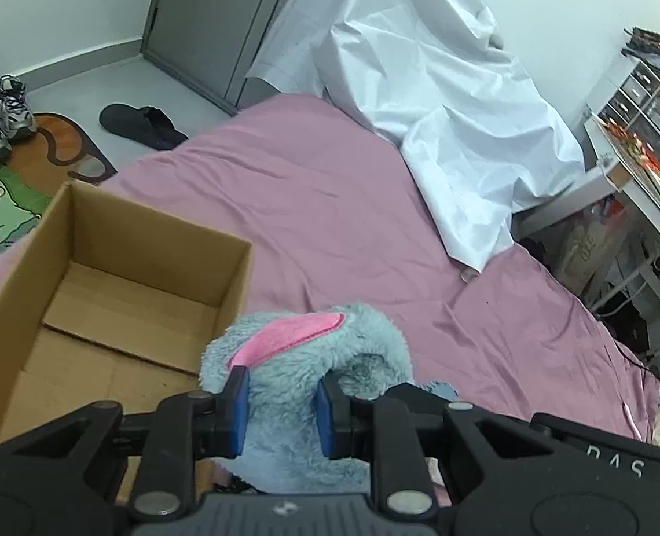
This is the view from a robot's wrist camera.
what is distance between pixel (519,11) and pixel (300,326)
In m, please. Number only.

1.069

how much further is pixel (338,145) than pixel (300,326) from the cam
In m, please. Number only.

0.471

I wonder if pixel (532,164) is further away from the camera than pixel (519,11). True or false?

False.

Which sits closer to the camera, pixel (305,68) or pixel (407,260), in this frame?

pixel (407,260)

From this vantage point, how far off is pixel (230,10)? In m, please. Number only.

1.189

